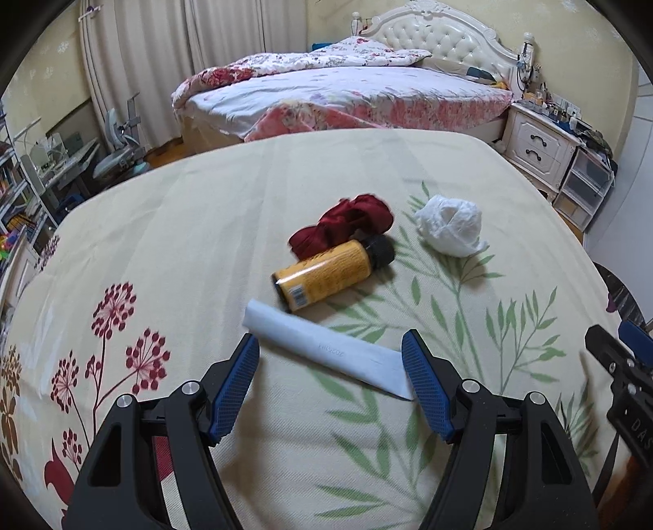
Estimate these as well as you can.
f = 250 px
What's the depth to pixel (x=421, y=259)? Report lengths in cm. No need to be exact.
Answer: 16
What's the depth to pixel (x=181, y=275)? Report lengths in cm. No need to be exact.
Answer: 16
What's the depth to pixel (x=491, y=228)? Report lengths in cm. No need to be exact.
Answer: 17
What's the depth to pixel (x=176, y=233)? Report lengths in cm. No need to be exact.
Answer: 19
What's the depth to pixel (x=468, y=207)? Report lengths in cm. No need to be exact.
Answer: 13
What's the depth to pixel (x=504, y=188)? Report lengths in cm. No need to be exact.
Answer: 21
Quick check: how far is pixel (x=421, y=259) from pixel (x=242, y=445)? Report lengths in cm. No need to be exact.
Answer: 15
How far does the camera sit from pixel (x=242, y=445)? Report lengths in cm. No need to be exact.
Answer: 9
